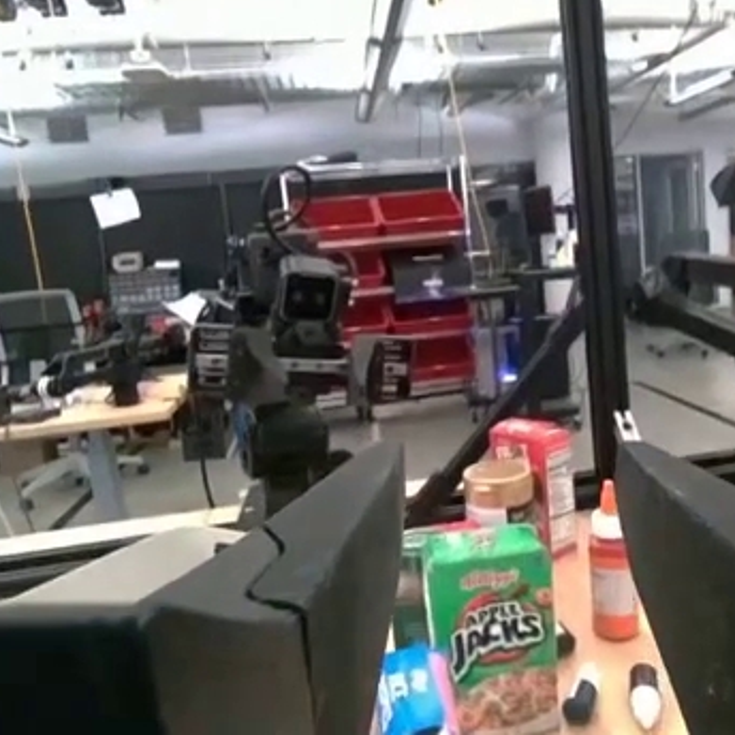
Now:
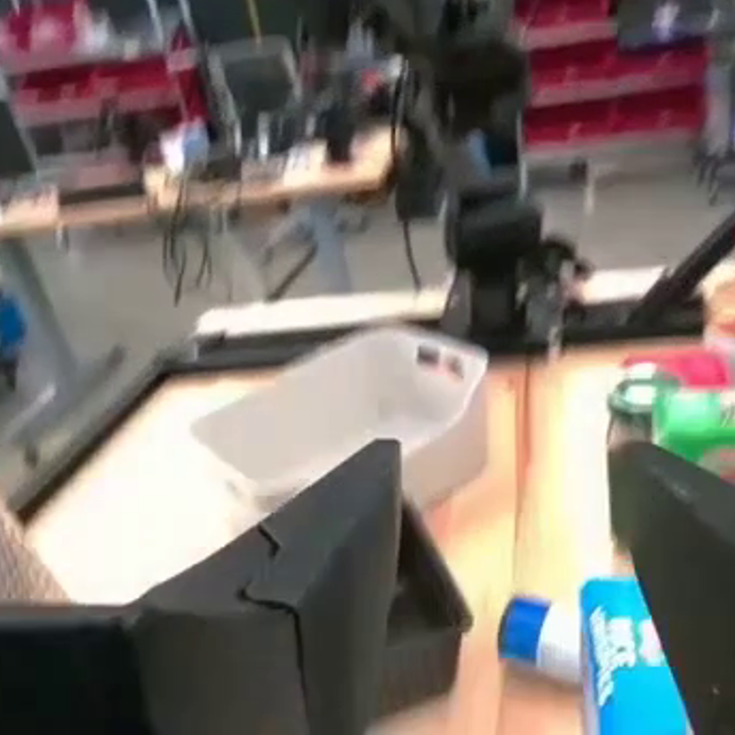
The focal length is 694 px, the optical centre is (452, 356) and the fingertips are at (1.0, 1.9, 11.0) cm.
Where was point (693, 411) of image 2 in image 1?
[451, 544]
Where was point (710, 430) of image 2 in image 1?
[464, 557]
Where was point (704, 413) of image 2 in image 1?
[459, 544]
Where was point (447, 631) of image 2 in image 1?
out of view
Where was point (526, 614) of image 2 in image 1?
out of view
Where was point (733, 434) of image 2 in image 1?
[482, 558]
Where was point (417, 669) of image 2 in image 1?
out of view
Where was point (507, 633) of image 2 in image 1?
out of view
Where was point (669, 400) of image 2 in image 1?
[434, 540]
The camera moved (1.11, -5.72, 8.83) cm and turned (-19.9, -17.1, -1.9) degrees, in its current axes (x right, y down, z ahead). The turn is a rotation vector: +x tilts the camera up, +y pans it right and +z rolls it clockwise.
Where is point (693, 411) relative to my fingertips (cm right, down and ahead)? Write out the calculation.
Match in image 1: (451, 544)
Lens distortion: small
With the camera's turn undone = (451, 544) rotated by (19.9, 17.1, 1.9) degrees = (661, 303)
Shift in y = 303 - 411 = -108 px
Pixels from centre = 303 - 356 = -53 px
Depth = (focal length * move down - pixels from centre * move ahead) / shift = (694 * (-5.72) - (-53) * 8.83) / (-108) = (-3969.68 - (-467.99)) / (-108) = -3501.69 / (-108) = 32.4 cm
Right of the camera = (x - centre x) * depth / focal length = (693 - 452) * 32.4 / 694 = 11.3 cm
Down from the camera = (y - centre y) * depth / focal length = (411 - 356) * 32.4 / 694 = 2.6 cm
From the fingertips = (right, down, depth) - fingertips = (11.3, 2.6, 32.4) - (1.0, 1.9, 11.0) = (10.3, 0.7, 21.4) cm
Would closing now pinch that exact spot? no
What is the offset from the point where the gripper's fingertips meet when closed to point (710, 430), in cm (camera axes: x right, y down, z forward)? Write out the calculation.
Match in image 1: (464, 557)
Lens distortion: small
With the camera's turn undone = (464, 557) rotated by (19.9, 17.1, 1.9) degrees = (673, 316)
Shift in y = 316 - 430 = -114 px
Pixels from centre = 316 - 356 = -40 px
Depth = (focal length * move down - pixels from centre * move ahead) / shift = (694 * (-5.72) - (-40) * 8.83) / (-114) = (-3969.68 - (-353.2)) / (-114) = -3616.48 / (-114) = 31.7 cm
Right of the camera = (x - centre x) * depth / focal length = (710 - 452) * 31.7 / 694 = 11.8 cm
Down from the camera = (y - centre y) * depth / focal length = (430 - 356) * 31.7 / 694 = 3.4 cm
From the fingertips = (right, down, depth) - fingertips = (11.8, 3.4, 31.7) - (1.0, 1.9, 11.0) = (10.8, 1.5, 20.7) cm
Would closing now pinch that exact spot? no
